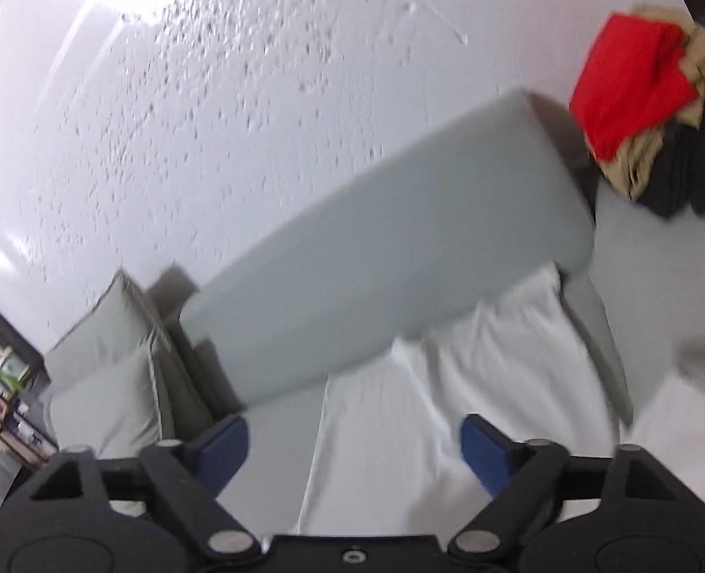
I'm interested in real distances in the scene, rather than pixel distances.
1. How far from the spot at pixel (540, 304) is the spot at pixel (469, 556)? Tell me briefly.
Somewhere around 56cm.
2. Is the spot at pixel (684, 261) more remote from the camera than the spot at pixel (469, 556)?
yes
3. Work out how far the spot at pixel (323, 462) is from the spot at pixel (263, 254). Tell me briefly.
44cm or so.
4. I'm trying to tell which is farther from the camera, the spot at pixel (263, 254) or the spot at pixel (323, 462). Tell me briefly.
The spot at pixel (263, 254) is more distant.
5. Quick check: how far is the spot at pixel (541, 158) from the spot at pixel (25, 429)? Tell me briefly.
It comes to 259cm.
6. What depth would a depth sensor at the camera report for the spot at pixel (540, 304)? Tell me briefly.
Depth: 55cm.
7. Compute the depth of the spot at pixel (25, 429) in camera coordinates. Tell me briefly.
It's about 172cm away.
